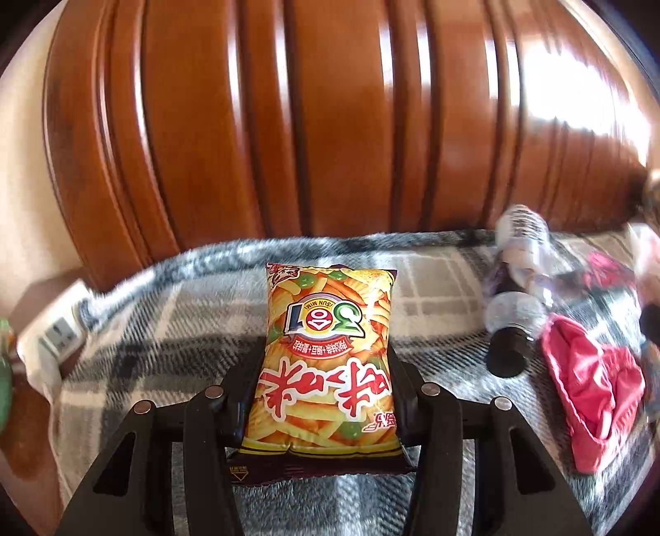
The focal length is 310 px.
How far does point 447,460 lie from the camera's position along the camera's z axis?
0.045 m

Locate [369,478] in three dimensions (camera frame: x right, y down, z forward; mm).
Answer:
(21, 94, 97)

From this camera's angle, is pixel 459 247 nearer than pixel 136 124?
No

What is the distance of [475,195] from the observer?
25.6 cm

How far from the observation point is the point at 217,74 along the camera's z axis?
16.2 centimetres

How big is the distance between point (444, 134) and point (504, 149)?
0.084 m

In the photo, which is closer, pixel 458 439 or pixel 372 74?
pixel 458 439

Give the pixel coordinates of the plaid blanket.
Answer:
(173, 330)

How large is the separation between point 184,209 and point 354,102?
0.571 ft

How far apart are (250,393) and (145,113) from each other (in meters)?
0.232

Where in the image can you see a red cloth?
(590, 388)

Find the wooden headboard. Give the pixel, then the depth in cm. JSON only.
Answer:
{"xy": [330, 124], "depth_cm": 20.4}

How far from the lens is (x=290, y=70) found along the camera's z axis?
174 mm

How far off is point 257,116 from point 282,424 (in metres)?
0.210

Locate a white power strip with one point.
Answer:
(58, 330)

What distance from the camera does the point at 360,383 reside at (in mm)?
75

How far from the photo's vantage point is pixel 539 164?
243 millimetres

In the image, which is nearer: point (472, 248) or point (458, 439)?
point (458, 439)

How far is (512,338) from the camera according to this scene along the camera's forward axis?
127mm

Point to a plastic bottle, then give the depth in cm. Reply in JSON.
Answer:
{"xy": [516, 305], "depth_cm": 13.5}

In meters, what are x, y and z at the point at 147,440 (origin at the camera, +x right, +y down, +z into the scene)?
(-0.044, 0.042, 0.048)

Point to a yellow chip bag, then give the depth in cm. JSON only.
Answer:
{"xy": [326, 363], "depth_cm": 8.0}

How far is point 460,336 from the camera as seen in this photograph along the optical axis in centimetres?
17.1
